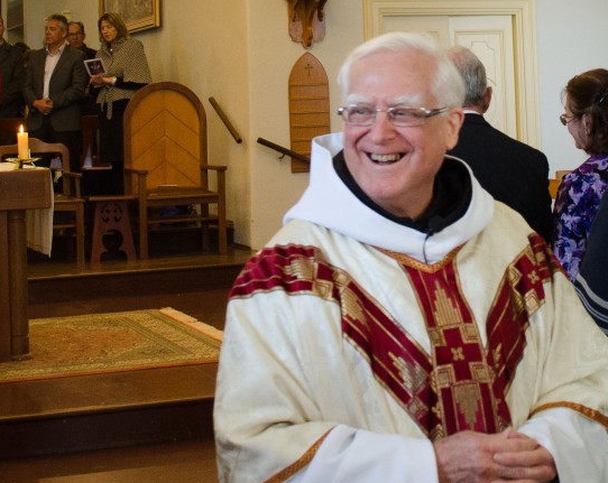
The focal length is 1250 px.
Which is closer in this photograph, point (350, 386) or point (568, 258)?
point (350, 386)

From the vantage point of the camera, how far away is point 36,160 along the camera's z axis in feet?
22.0

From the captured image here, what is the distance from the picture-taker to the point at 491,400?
6.77 feet

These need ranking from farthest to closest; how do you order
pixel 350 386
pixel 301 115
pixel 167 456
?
pixel 301 115, pixel 167 456, pixel 350 386

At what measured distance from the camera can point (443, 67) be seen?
2.13 metres

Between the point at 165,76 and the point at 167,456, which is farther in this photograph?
the point at 165,76

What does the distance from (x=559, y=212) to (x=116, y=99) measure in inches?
293

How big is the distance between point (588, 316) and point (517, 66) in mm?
8342

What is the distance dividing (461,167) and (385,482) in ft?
2.18

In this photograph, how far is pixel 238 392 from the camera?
194 cm

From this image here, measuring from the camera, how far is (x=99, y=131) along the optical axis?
10798 mm

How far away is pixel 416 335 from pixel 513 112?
8.48 m

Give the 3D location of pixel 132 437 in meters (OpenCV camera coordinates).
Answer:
(-0.71, 0.81, 5.15)

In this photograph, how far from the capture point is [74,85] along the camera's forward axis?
1079 centimetres

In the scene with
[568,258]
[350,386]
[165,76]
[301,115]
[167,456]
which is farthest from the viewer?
[165,76]

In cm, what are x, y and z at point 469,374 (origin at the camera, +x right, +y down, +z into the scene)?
(27, 22, 206)

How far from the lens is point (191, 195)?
380 inches

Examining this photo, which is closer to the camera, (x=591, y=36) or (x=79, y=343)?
(x=79, y=343)

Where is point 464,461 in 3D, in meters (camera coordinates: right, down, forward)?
(0.25, 0.34, 1.91)

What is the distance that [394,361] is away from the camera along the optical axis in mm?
2040

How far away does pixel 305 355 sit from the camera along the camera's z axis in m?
1.98

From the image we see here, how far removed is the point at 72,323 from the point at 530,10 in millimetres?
5018

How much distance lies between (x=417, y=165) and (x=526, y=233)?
0.30 m
